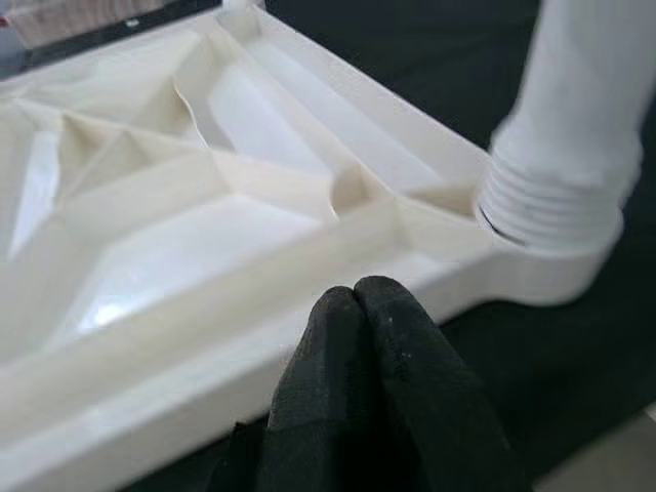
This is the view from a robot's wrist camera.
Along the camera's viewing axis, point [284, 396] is 7 centimeters out.
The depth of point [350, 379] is 6 centimeters.
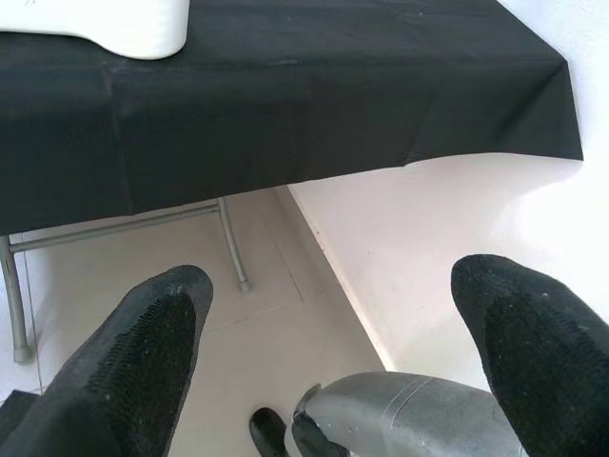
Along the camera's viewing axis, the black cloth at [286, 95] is 32 centimeters out.
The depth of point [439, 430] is 31 centimeters.
